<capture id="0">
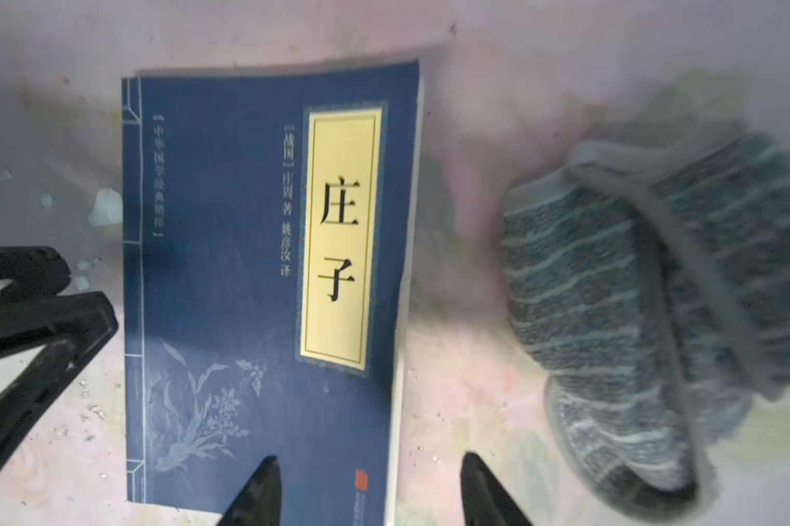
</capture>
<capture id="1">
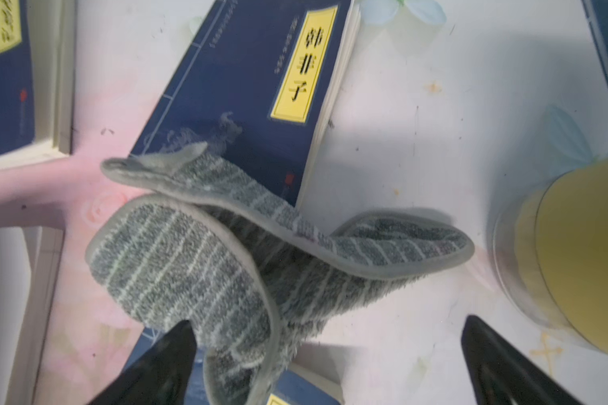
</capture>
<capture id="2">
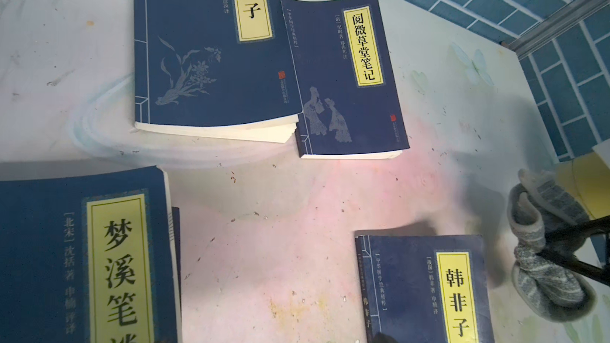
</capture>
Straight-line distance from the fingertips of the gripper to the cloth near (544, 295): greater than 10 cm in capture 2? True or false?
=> True
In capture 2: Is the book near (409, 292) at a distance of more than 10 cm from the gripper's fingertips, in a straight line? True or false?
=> True
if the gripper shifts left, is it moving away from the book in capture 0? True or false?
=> False
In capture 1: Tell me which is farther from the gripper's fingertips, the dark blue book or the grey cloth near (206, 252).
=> The dark blue book
